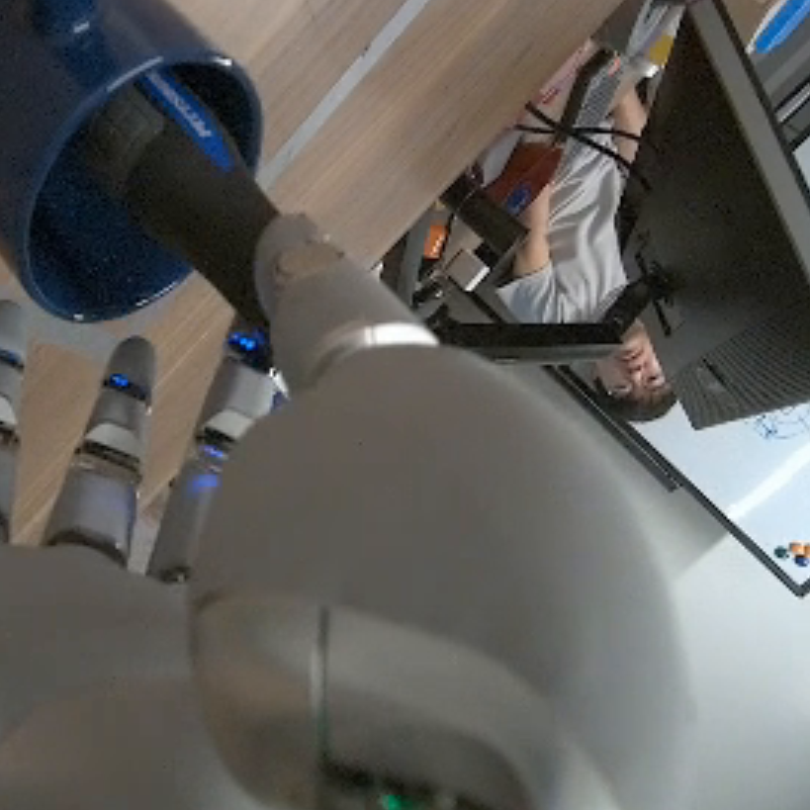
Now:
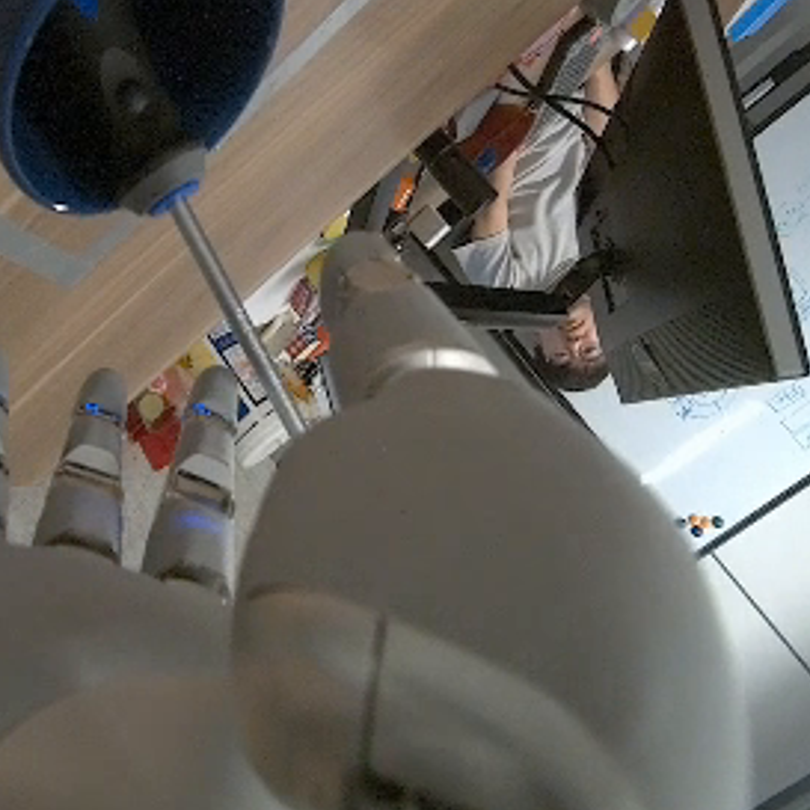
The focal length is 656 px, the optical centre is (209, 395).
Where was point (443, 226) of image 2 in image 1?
[482, 268]
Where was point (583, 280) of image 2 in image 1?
[633, 306]
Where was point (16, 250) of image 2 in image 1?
[57, 335]
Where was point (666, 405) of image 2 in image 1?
[744, 426]
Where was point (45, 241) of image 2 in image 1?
[84, 324]
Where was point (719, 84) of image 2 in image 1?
[744, 94]
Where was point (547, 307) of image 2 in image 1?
[599, 336]
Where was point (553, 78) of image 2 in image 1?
[576, 112]
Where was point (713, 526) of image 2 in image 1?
out of view
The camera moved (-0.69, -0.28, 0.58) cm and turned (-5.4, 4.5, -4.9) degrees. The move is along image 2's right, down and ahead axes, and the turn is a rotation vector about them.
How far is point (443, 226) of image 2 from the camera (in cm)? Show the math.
Match in image 1: (482, 268)
Lens distortion: small, but non-square pixels can throw off triangulation
Depth ≈ 124.4 cm
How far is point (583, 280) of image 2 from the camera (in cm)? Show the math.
Match in image 1: (633, 306)
Lens distortion: small, but non-square pixels can throw off triangulation
Depth ≈ 89.8 cm
